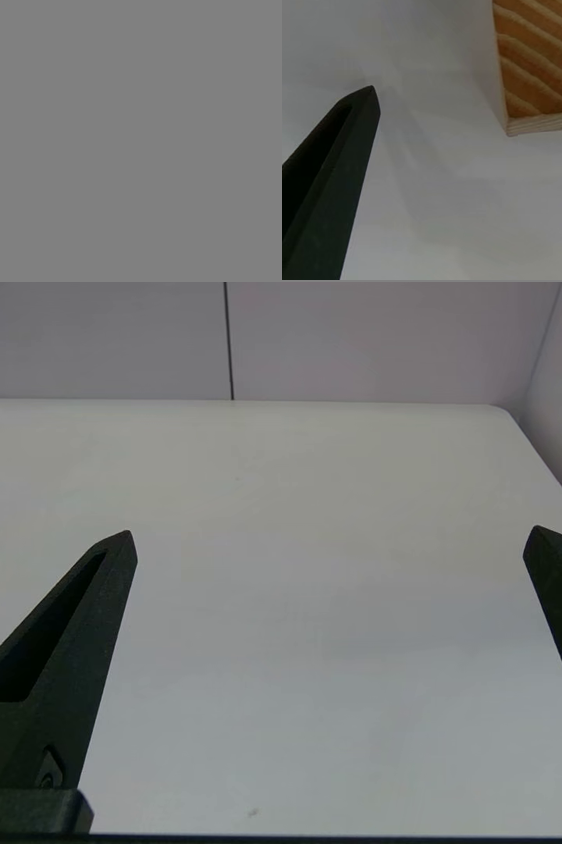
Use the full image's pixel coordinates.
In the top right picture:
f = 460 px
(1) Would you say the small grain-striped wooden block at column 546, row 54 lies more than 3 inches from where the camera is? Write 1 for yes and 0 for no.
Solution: 1
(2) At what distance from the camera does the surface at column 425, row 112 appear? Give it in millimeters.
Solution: 143
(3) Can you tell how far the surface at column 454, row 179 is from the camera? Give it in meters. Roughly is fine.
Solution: 0.16
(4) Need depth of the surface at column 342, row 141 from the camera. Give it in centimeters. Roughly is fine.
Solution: 11
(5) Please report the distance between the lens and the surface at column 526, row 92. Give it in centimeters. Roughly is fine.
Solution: 12
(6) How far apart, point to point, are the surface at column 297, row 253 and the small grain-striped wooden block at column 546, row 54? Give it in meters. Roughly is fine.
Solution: 0.07
